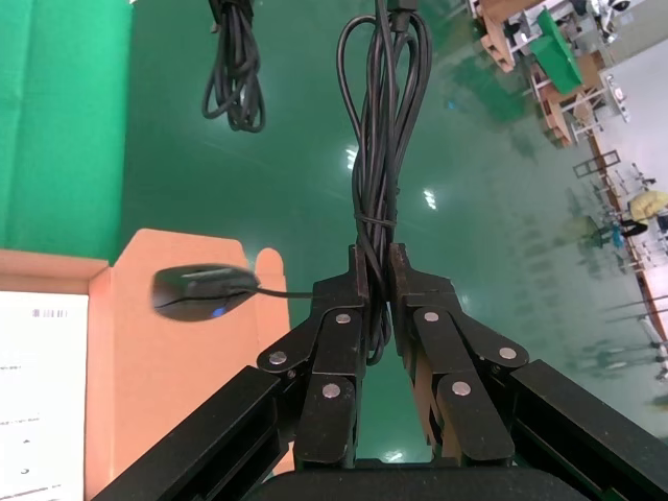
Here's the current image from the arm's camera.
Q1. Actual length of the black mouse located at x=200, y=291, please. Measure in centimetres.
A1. It's 12.3 centimeters long.

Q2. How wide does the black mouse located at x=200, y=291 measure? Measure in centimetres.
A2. It's about 6.4 centimeters across.

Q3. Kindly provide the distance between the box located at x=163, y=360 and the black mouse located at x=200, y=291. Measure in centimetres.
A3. Around 8.7 centimeters, point to point.

